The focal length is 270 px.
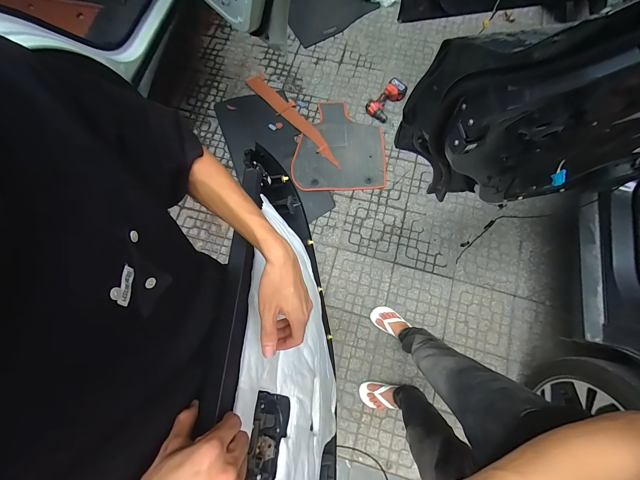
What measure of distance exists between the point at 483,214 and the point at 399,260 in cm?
51.0

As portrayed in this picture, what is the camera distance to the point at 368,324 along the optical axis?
134.0 centimetres

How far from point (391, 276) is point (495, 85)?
1.090 m

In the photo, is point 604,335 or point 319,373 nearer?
point 319,373

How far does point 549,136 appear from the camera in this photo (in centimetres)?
52.9

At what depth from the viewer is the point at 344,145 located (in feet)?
5.263

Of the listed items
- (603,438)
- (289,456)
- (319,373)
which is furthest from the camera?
(319,373)

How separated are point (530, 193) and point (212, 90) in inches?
71.15

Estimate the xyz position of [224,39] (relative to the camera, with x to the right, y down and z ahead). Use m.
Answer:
(-0.648, -1.362, 1.859)

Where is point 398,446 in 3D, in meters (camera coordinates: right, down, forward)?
(0.342, 0.898, 1.190)

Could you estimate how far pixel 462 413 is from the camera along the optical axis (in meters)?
0.605

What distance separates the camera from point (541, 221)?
137.4 centimetres

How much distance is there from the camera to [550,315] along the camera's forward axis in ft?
4.273

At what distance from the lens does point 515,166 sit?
671 mm

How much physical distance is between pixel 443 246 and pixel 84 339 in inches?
56.09

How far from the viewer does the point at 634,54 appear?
27.8 centimetres

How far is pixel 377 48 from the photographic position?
1.765 m

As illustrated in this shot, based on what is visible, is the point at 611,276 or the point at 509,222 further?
the point at 509,222

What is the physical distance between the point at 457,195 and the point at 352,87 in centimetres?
90.2

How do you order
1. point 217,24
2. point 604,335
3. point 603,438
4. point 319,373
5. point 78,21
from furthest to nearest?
point 217,24 > point 78,21 > point 604,335 > point 319,373 > point 603,438

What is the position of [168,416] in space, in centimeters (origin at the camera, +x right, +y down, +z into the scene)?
(-17.7, 20.6, 31.8)

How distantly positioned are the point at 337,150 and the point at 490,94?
4.095 ft

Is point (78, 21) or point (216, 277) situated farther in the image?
point (78, 21)
